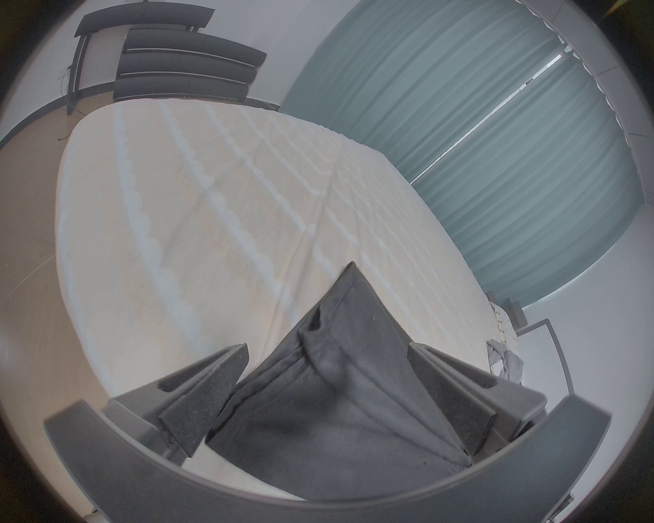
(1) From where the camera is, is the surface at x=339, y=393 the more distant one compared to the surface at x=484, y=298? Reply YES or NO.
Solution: NO.
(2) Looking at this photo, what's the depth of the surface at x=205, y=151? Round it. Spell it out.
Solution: Seventeen centimetres.
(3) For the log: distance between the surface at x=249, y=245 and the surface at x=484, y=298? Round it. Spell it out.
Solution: One hundred forty-nine centimetres.
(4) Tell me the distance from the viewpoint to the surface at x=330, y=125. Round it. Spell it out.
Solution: One hundred forty-four centimetres.
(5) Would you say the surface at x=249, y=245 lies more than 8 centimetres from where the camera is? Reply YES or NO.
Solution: YES.
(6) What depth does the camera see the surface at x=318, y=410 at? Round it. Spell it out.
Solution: Ten centimetres.
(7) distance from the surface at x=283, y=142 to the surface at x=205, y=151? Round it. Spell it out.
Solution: Seventeen centimetres.
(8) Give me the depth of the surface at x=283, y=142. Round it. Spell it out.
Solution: Thirty centimetres.
